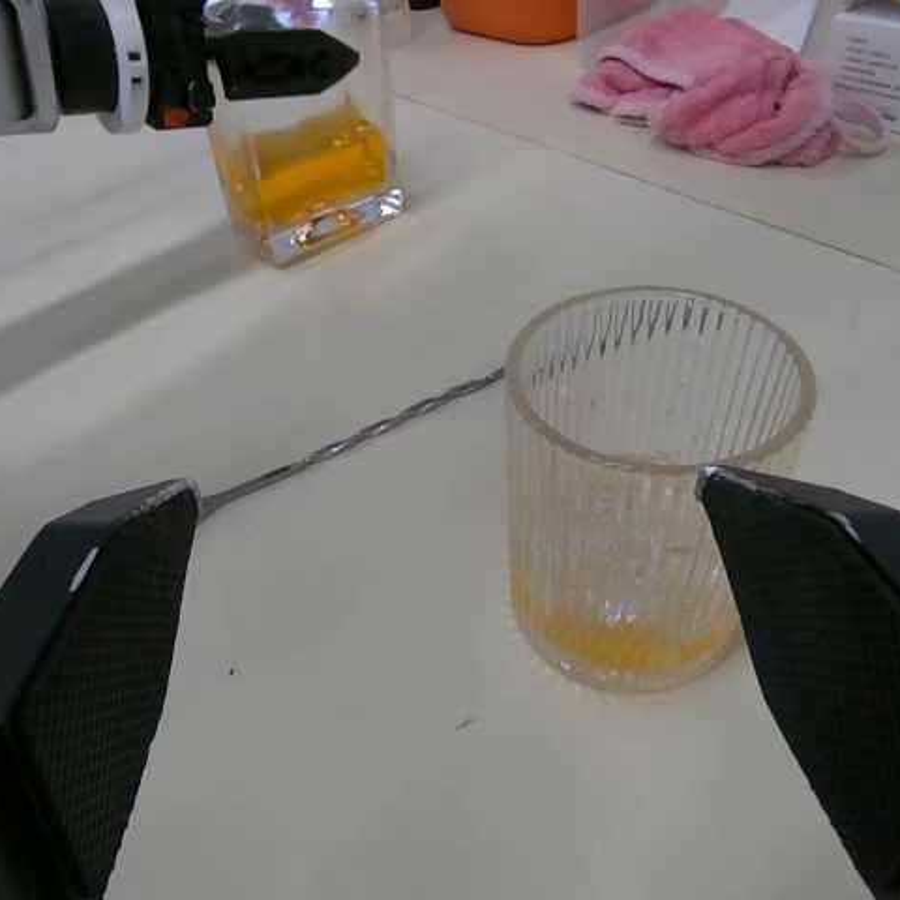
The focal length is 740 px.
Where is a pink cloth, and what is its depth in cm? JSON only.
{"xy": [694, 75], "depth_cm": 45.3}
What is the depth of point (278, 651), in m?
0.240
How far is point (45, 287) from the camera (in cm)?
43.3
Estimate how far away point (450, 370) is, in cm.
33.2
